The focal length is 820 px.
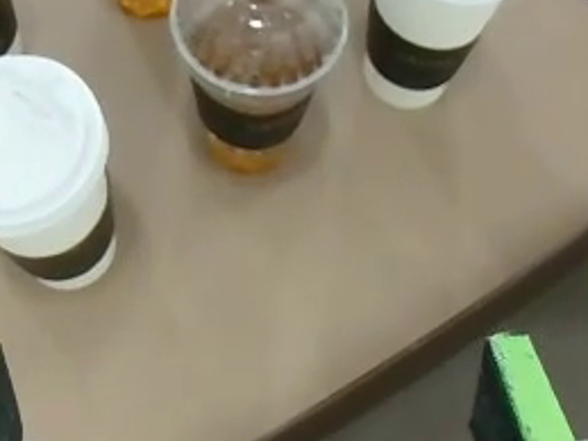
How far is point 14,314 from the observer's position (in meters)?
0.50

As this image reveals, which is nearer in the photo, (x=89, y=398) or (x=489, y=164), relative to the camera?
(x=89, y=398)

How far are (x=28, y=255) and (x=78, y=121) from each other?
89mm

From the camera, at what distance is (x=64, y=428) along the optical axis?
476 mm

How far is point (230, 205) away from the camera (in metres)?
0.53

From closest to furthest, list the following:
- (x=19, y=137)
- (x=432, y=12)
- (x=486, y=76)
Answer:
(x=19, y=137) → (x=432, y=12) → (x=486, y=76)

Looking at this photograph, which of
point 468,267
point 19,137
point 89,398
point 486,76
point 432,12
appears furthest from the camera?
point 486,76

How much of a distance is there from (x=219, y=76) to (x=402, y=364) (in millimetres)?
204

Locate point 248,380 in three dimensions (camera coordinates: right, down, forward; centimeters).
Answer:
(-2.7, 9.8, 49.5)

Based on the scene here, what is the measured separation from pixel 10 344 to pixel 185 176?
0.16m

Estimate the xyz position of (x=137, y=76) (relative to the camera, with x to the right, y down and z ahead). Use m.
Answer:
(-0.109, -0.100, 0.560)

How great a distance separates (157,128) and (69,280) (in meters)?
0.13

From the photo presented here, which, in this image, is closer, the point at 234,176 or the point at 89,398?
the point at 89,398

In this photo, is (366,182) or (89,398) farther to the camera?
(366,182)

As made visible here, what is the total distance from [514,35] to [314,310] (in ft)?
0.85

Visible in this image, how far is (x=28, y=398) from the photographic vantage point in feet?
1.57

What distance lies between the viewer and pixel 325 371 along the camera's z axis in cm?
50.1

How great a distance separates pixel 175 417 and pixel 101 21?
0.939ft

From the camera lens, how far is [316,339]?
0.51m

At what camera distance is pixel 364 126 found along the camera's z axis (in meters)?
0.56

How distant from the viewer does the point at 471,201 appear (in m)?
0.55

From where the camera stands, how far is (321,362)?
0.50 metres

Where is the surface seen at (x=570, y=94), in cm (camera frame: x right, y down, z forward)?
(20.6, -9.0, 58.2)
